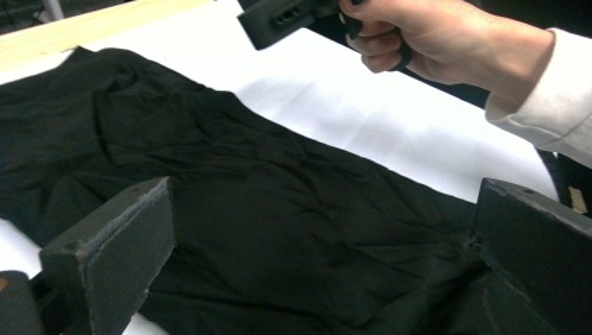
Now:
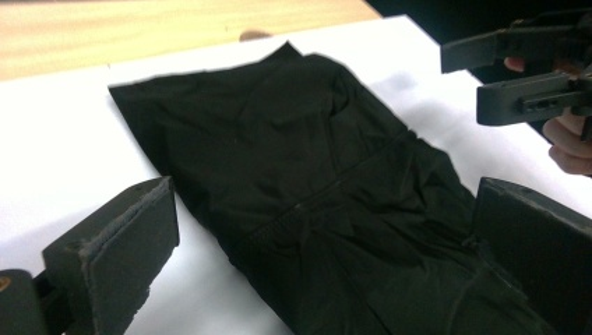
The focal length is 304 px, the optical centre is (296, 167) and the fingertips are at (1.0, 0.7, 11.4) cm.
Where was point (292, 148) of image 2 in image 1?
[70, 125]
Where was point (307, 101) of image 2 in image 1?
[92, 86]
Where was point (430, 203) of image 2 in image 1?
[214, 133]
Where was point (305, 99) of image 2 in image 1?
[89, 86]
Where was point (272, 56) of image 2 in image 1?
[67, 60]
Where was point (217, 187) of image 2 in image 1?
out of view
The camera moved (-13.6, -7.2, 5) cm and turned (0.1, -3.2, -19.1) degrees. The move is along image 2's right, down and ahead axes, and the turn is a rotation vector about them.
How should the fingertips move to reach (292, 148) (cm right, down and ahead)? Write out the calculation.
Same point in image 1: (70, 125)
Lens distortion: small
Without the rotation = (70, 125) rotated by (-0.1, 3.2, 19.1) degrees = (120, 61)
Parallax in x = 120 − 292 = -172 px
Pixels from centre = 120 − 296 = -176 px
Depth = (focal length × move right − pixels from centre × move ahead) ÷ parallax = (304 × (-13.6) − (-176) × 5) ÷ (-172) = (-4134.4 − (-880)) ÷ (-172) = -3254.4 ÷ (-172) = 18.9 cm
Right of the camera = (x − centre x) × depth ÷ focal length = (292 − 296) × 18.9 ÷ 304 = -0.2 cm
Down from the camera = (y − centre y) × depth ÷ focal length = (148 − 167) × 18.9 ÷ 304 = -1.2 cm
From the fingertips = (right, down, depth) − fingertips = (-0.2, -1.2, 18.9) − (1.0, 0.7, 11.4) = (-1.2, -1.9, 7.5) cm
Between the fingers? no
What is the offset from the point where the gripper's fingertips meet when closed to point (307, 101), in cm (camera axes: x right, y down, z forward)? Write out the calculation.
Same point in image 1: (92, 86)
Lens distortion: small
Without the rotation = (92, 86) rotated by (-0.1, 3.2, 19.1) degrees = (151, 32)
Parallax in x = 151 − 307 = -156 px
Pixels from centre = 151 − 296 = -145 px
Depth = (focal length × move right − pixels from centre × move ahead) ÷ parallax = (304 × (-13.6) − (-145) × 5) ÷ (-156) = (-4134.4 − (-725)) ÷ (-156) = -3409.4 ÷ (-156) = 21.9 cm
Right of the camera = (x − centre x) × depth ÷ focal length = (307 − 296) × 21.9 ÷ 304 = 0.8 cm
Down from the camera = (y − centre y) × depth ÷ focal length = (101 − 167) × 21.9 ÷ 304 = -4.8 cm
From the fingertips = (right, down, depth) − fingertips = (0.8, -4.8, 21.9) − (1.0, 0.7, 11.4) = (-0.2, -5.5, 10.5) cm
Between the fingers? no
